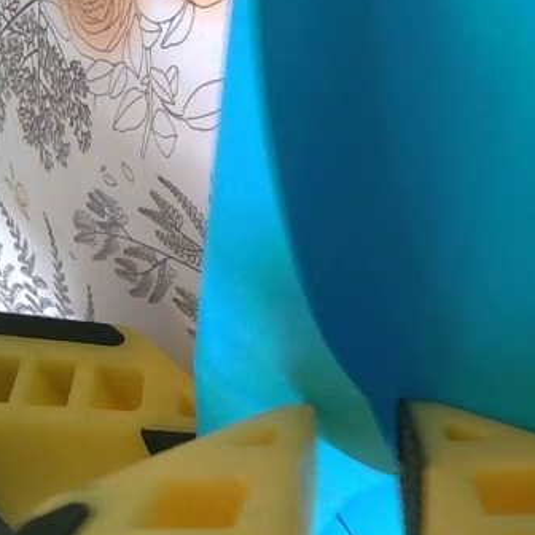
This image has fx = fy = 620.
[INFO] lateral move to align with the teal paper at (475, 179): Right 0.013 meters.
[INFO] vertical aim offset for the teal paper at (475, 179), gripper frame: Up 0.042 meters.
